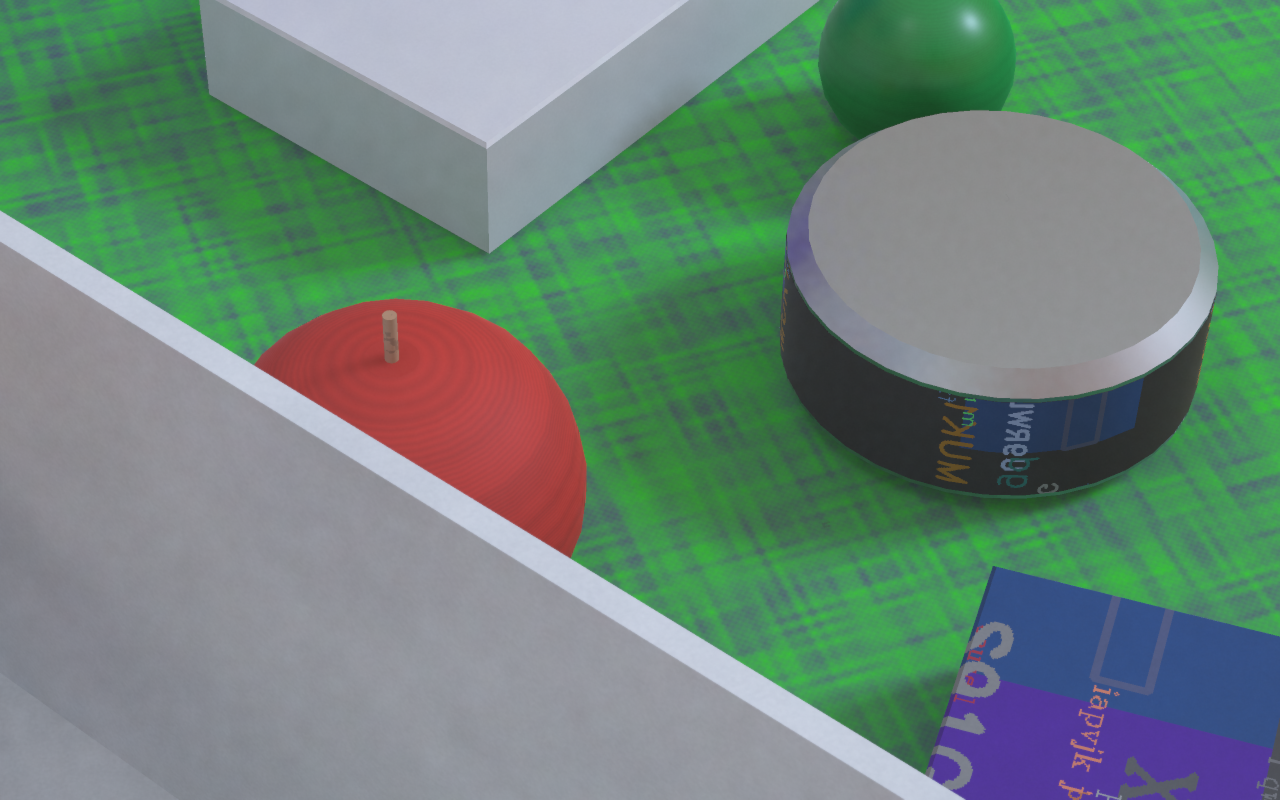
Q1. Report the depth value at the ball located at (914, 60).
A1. 617 mm.

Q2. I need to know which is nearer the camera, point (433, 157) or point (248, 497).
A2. Point (248, 497).

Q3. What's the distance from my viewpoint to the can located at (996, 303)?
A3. 562 mm.

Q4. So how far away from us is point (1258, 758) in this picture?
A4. 492 mm.

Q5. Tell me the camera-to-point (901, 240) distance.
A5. 575 mm.

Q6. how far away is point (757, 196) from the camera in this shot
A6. 637 mm.

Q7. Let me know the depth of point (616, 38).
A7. 627 mm.

